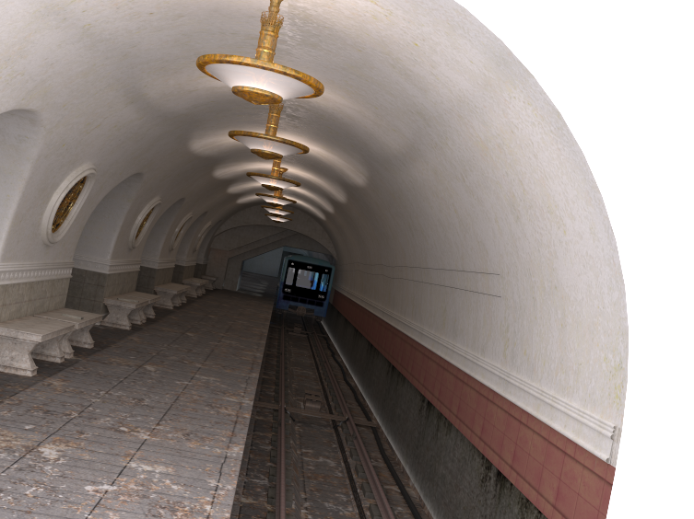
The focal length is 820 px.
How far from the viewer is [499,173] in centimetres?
732

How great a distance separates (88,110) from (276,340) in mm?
19862

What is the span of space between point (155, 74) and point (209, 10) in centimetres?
208

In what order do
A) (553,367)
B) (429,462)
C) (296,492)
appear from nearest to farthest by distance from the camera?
1. (553,367)
2. (296,492)
3. (429,462)

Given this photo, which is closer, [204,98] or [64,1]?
[64,1]

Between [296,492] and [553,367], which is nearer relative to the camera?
[553,367]

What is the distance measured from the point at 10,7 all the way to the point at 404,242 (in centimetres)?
951

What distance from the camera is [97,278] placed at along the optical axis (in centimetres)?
1528

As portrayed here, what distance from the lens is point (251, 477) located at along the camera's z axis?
35.3ft

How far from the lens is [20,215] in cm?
956

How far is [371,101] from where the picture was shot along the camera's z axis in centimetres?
919

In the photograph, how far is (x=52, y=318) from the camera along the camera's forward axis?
36.3 feet

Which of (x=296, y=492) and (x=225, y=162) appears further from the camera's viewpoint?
(x=225, y=162)

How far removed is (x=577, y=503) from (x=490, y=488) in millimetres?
2504

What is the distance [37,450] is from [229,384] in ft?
16.5

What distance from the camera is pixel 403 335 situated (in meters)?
15.0

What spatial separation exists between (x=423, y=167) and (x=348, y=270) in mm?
18730

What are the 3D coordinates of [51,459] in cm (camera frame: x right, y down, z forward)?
(-233, 158, 643)

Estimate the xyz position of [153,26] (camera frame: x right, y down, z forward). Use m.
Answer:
(-1.75, -2.11, 7.44)

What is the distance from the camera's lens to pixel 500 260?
8.39 metres

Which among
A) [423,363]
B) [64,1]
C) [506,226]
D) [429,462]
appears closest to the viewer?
[64,1]

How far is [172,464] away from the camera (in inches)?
274

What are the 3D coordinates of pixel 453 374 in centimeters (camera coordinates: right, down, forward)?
(137, 148, 1048)
